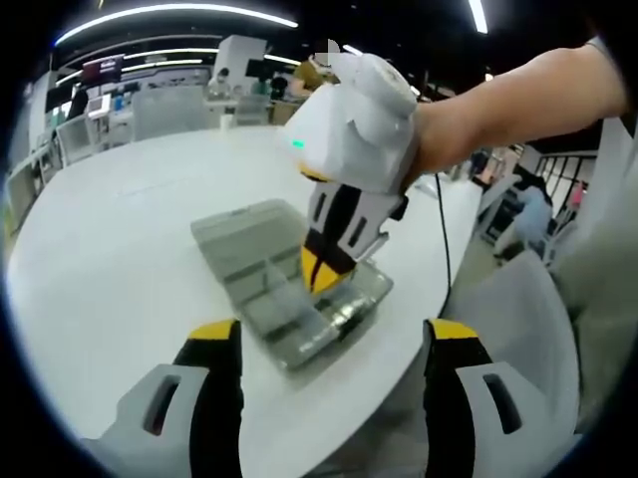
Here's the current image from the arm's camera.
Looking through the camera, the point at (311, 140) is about 99 millimeters away.
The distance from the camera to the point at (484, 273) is 1785 millimeters.
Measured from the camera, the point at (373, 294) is 265 millimeters away.
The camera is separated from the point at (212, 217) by 274 millimeters.
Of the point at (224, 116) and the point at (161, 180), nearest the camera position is the point at (161, 180).
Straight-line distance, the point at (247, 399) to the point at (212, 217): 241 millimeters.
